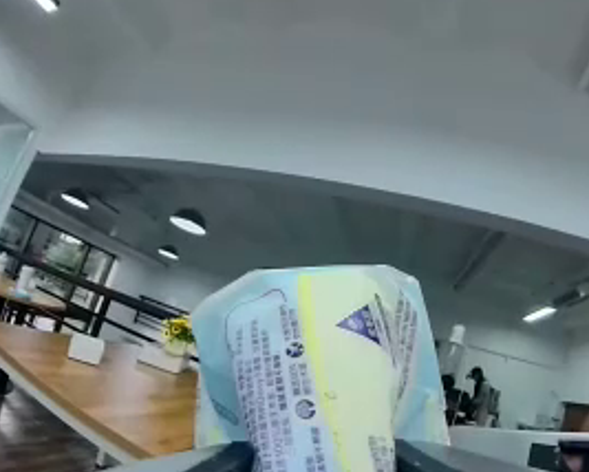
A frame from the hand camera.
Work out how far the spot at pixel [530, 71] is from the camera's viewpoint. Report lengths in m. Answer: 2.172 m
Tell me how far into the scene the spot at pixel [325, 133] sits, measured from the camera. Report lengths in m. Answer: 2.401 m
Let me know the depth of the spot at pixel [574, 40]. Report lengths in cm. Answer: 192.9 cm
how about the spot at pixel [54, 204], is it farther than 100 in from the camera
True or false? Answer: true
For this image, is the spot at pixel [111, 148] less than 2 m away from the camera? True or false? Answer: false
